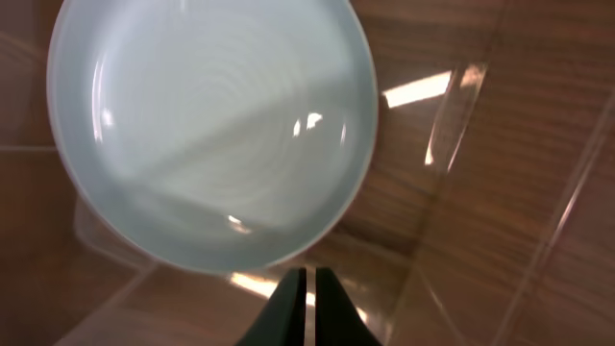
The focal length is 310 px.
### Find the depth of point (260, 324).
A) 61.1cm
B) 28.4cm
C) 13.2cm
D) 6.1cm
D

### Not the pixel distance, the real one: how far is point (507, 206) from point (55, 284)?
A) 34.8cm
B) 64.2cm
A

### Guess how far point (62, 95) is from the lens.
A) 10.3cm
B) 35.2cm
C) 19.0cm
C

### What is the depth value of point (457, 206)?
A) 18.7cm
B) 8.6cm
A

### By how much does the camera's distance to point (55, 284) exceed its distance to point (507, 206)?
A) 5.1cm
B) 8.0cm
B

